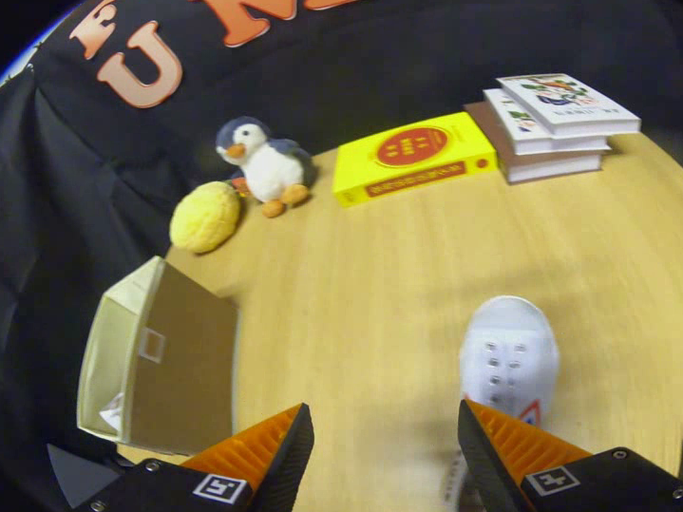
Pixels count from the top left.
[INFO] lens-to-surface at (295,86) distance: 68.5 centimeters.
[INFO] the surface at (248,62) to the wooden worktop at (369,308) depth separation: 24.8 centimeters.
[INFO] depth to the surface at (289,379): 36.8 centimeters.
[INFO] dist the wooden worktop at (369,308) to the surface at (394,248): 10.3 centimeters.
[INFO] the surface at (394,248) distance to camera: 42.0 centimeters.
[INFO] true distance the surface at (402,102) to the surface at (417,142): 26.7 centimeters.
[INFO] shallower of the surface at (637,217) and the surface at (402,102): The surface at (637,217).
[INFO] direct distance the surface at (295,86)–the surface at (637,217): 78.5 centimeters.
